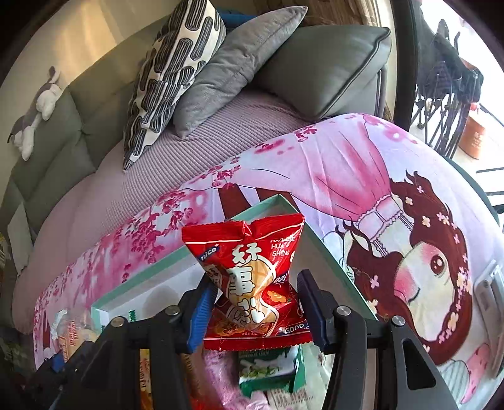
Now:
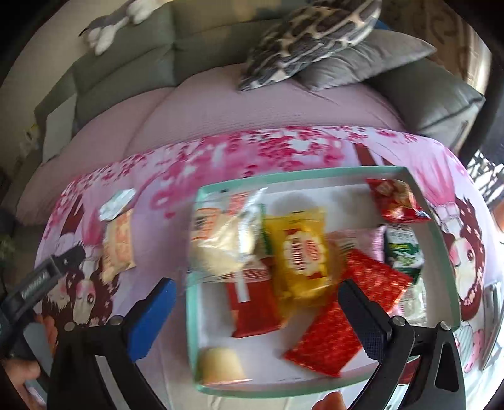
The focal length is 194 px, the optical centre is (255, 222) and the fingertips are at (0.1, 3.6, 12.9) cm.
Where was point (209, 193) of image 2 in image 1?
[100, 308]
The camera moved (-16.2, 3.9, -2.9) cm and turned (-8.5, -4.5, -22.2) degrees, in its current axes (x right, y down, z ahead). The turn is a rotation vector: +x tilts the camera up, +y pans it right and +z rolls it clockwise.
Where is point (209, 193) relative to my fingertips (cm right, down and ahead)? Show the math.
In image 1: (100, 308)
Lens distortion: too large to triangulate
Depth by eye ≈ 23.7 cm
Right of the camera ≈ -5.8 cm
Down from the camera ≈ -3.6 cm
Offset = (right, down, depth) - fingertips = (-5.8, -3.6, 23.7) - (0.1, 3.6, 12.9) = (-5.9, -7.2, 10.8) cm
Would the fingertips close on that exact spot? no
